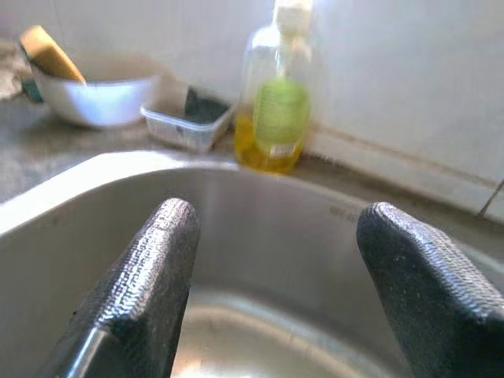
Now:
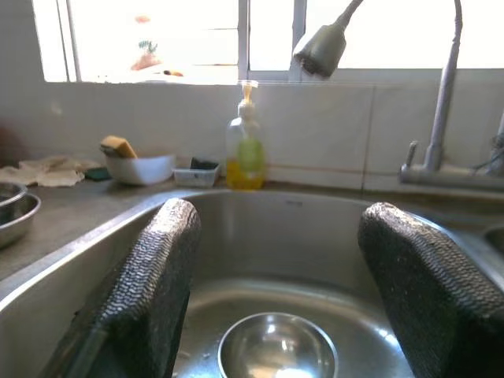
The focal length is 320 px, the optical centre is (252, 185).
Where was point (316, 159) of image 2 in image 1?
[409, 137]
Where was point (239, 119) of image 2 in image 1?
[274, 31]
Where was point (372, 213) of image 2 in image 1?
on the gripper
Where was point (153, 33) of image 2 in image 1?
out of view
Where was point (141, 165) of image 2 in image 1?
[87, 95]
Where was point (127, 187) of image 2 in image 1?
[65, 128]
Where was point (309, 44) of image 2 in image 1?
out of view
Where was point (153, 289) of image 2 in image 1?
on the gripper
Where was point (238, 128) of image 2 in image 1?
[269, 52]
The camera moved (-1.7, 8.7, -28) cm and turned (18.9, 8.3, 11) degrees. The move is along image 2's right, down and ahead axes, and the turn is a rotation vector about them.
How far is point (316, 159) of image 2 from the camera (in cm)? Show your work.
Match in image 1: (409, 137)
Lens distortion: small
Without the rotation = (409, 137) rotated by (-18.9, -8.3, -11) degrees = (353, 220)
Disparity in y = 220 − 159 = 61 px
Pixels from centre = 220 − 185 = 35 px
Depth = (focal length × move down − pixels from centre × move ahead) / disparity = (320 × 8.7 − 35 × (-28)) / 61 = (2784 − (-980)) / 61 = 3764 / 61 = 61.7 cm
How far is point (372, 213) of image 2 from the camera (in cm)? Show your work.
Match in image 1: it moves with the camera, so can't triangulate
Estimated depth ≈ 9.4 cm
